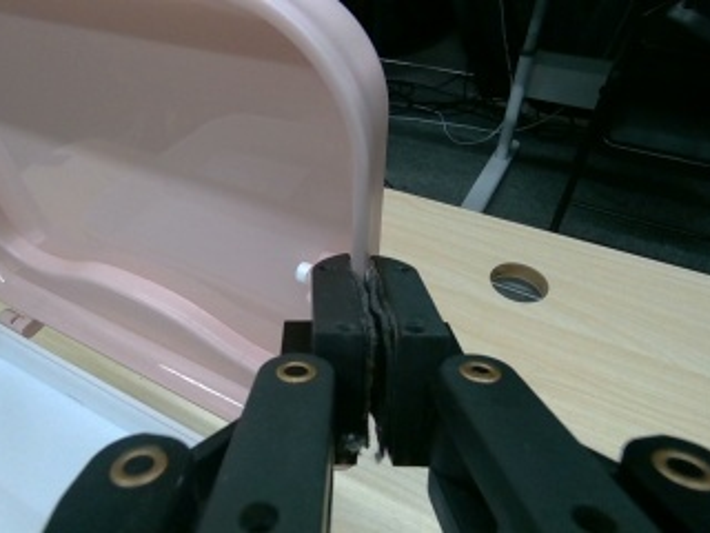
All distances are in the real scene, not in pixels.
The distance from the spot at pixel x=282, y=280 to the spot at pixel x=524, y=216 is 1.46m.
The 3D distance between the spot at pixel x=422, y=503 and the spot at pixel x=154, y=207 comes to 0.23m.
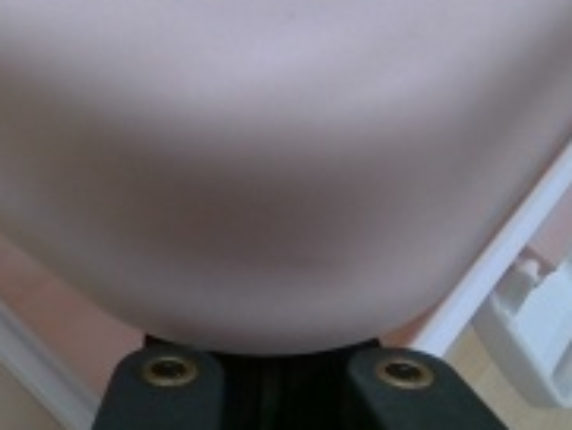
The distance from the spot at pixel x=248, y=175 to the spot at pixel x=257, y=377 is 0.03m.
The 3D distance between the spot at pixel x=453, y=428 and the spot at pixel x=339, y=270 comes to 0.02m.
